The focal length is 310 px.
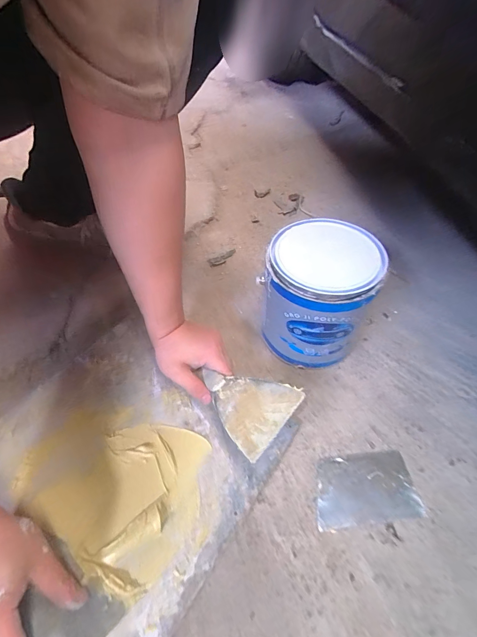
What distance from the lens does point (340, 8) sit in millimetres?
767

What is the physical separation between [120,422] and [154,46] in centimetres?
39.8

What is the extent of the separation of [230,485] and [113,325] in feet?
1.017

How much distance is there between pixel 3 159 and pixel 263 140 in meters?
0.713

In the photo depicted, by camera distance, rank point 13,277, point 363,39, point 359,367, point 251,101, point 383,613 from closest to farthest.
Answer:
point 383,613 → point 359,367 → point 13,277 → point 363,39 → point 251,101

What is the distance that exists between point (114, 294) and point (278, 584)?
0.473 metres

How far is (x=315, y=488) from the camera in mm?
390

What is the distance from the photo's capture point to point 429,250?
27.40 inches

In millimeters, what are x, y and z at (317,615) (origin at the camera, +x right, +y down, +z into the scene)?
(81, 301, 319)

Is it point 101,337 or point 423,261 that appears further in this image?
point 423,261

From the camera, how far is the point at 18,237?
0.577 meters

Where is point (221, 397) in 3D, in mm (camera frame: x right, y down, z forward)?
(-22, 101, 400)

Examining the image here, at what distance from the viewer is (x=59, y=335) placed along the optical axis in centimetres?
50.3

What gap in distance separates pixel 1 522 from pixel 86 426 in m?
0.136

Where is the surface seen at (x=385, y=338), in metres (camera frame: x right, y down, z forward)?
(0.251, 0.034, 0.534)

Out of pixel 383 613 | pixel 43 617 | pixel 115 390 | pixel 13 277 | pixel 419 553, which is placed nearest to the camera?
pixel 43 617

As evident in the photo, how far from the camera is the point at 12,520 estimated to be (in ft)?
0.955

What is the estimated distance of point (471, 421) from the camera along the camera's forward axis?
0.455 m

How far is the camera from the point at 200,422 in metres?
0.424

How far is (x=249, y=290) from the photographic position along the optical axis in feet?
1.925

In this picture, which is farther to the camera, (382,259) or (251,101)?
(251,101)

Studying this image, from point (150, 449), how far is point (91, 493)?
0.078 metres

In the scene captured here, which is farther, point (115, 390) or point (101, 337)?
point (101, 337)
